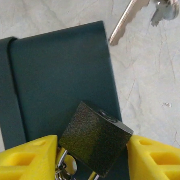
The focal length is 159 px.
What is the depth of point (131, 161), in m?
0.087
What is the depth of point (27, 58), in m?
0.097
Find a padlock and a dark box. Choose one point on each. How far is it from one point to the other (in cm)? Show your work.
Padlock: at (95, 145), depth ≈ 8.1 cm
Dark box: at (61, 83), depth ≈ 9.7 cm
Difference across the image ≈ 3.8 cm
Depth difference = 9.7 − 8.1 = 1.6 cm
Distance = √(difference across the image² + depth difference²) = √(3.8² + 1.6²) = 4.1 cm
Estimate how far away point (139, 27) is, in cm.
20.6
